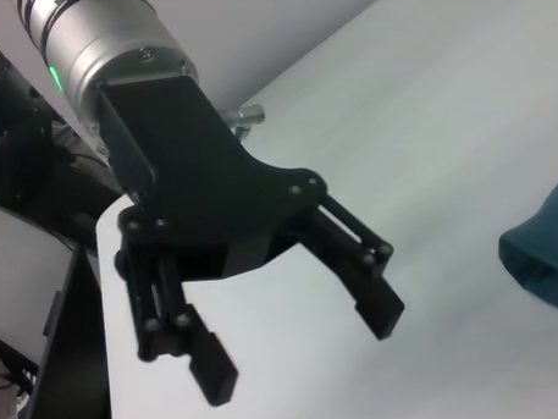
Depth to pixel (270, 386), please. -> 44.6 cm
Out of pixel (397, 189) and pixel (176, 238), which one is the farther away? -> pixel (397, 189)
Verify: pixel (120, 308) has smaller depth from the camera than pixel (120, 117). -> no
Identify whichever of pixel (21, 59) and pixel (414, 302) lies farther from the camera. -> pixel (21, 59)
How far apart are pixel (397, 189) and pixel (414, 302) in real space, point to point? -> 11.3 cm
